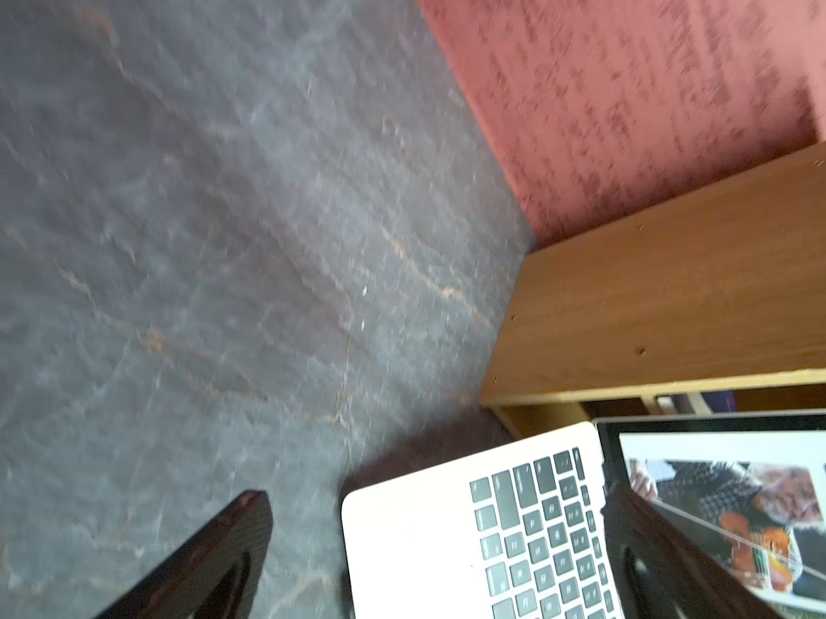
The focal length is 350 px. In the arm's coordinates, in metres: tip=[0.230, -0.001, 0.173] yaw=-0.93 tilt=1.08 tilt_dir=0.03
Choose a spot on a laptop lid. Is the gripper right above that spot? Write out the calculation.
Laptop lid: at (801, 493)
Spot straight below the gripper: (225, 468)
Offset right in the picture ≈ 0.258 m
Offset up in the picture ≈ -0.018 m
Picture right, in the arm's axes = (cos(yaw), sin(yaw)) = (cos(-0.93), sin(-0.93)) = (0.598, -0.802)
Picture up, in the arm's axes = (-sin(yaw), cos(yaw)) = (0.802, 0.598)
Move = offset right × picture right + offset up × picture up = 0.258 × (0.598, -0.802) + (-0.018) × (0.802, 0.598) = (0.140, -0.218) m
New position = tip + move = (0.230, -0.001) + (0.140, -0.218) = (0.370, -0.219) m
Distance to move = √(0.140² + (-0.218)²) = 0.259 m
Lined up (within 0.02 m)? 0.259 ≥ 0.02, so no
